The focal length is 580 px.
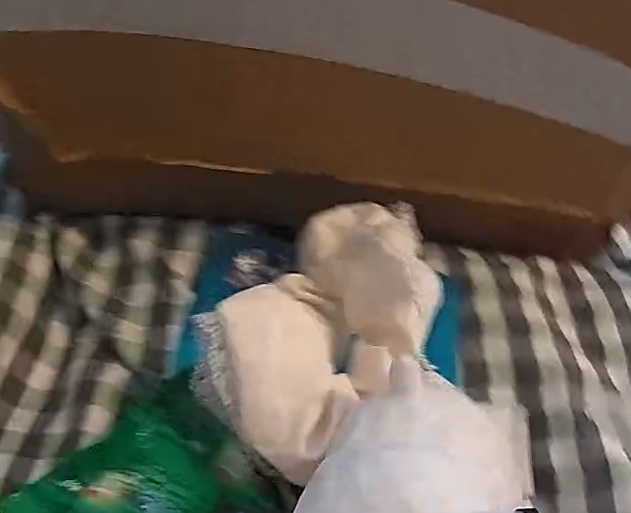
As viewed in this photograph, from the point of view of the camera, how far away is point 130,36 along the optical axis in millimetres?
167

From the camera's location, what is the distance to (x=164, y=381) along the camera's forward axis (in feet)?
0.572

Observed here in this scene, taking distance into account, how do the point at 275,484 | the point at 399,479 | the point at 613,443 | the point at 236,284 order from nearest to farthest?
the point at 399,479 → the point at 275,484 → the point at 613,443 → the point at 236,284

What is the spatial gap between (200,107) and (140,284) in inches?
2.74

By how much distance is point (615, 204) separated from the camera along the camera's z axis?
22.2cm

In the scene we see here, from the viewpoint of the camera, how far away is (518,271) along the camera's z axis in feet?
0.770

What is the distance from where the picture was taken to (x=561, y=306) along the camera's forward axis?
226mm

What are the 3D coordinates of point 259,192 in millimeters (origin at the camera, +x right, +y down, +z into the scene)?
(-21, -25, 221)

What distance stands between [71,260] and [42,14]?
98 millimetres

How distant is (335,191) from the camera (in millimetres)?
218

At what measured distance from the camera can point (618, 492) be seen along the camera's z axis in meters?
0.156

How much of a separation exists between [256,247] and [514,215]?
4.12 inches

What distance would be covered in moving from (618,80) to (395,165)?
3.43 inches

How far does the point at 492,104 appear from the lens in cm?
18.8

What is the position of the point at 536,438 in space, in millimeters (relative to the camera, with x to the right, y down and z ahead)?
(74, 59, 177)

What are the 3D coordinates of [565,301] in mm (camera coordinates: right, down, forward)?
(105, 16, 229)

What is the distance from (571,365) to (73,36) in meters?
0.204

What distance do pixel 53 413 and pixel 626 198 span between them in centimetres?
23.7

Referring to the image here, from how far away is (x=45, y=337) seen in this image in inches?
7.93

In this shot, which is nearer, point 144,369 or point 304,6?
point 304,6

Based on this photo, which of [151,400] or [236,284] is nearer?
[151,400]

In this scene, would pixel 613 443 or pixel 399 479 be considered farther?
pixel 613 443

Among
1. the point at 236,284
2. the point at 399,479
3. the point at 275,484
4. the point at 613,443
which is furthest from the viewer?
the point at 236,284
